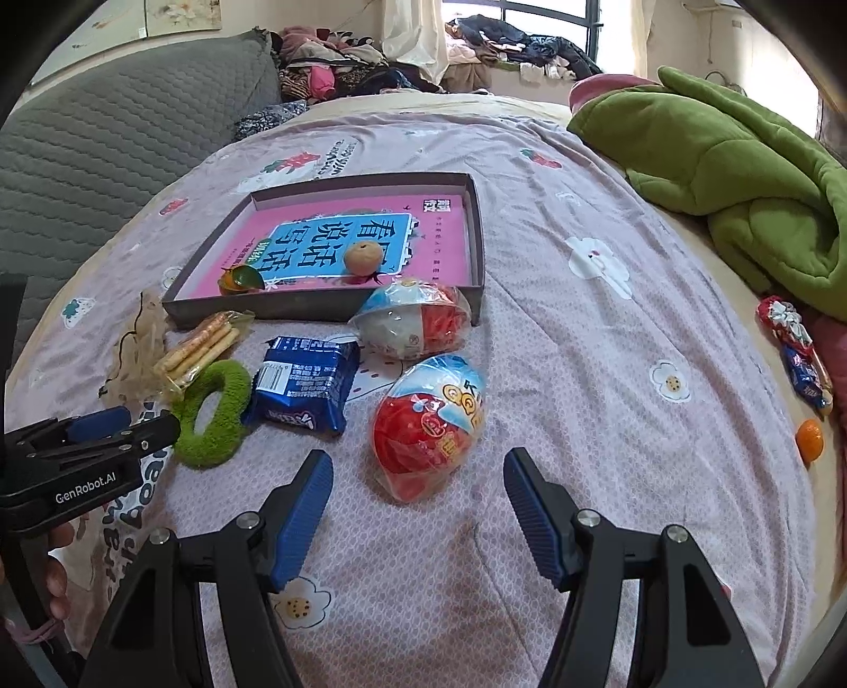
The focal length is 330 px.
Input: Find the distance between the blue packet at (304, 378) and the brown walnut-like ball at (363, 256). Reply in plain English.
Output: Roughly 12.4 cm in a straight line.
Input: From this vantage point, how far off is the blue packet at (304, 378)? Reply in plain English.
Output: About 17.8 cm from the camera.
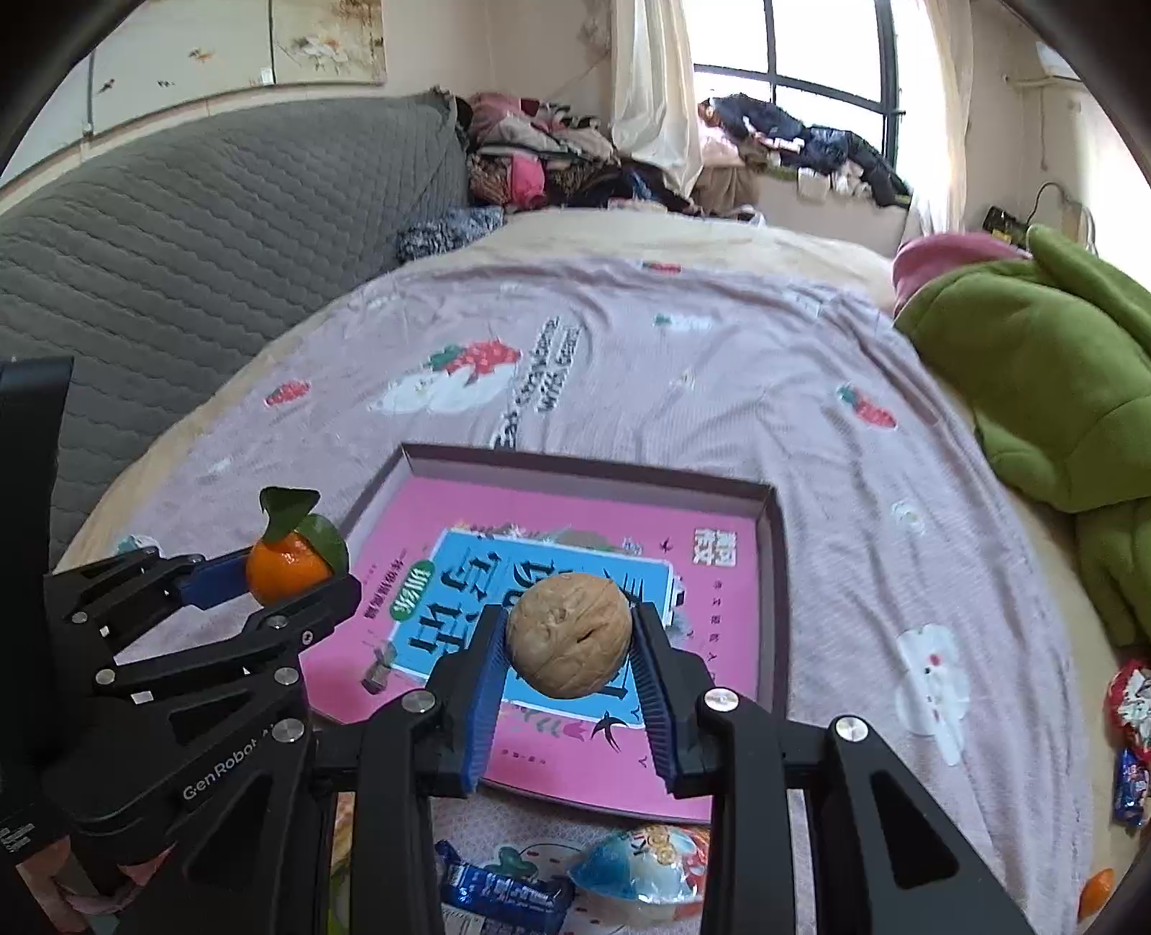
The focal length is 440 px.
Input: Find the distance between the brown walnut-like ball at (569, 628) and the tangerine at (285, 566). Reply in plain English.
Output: Roughly 10.8 cm in a straight line.
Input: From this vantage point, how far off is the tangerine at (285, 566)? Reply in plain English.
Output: About 13.4 cm from the camera.
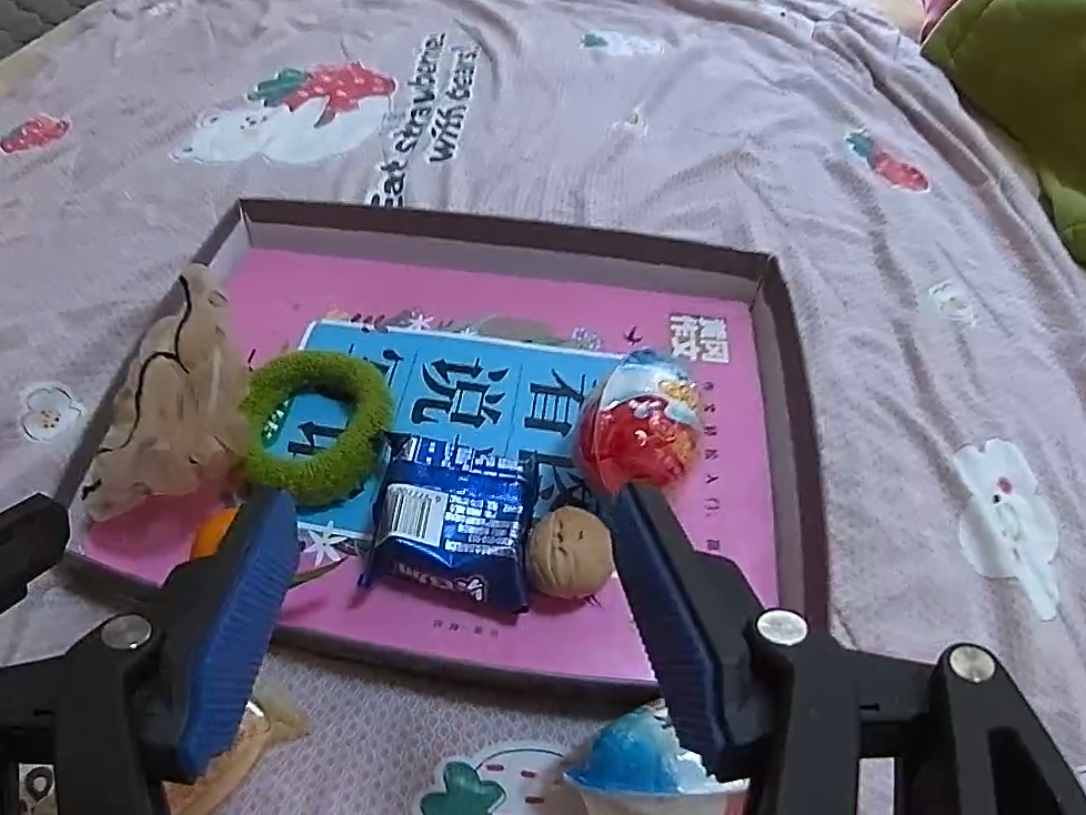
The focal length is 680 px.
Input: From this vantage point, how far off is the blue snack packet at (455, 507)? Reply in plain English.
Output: About 23.8 cm from the camera.
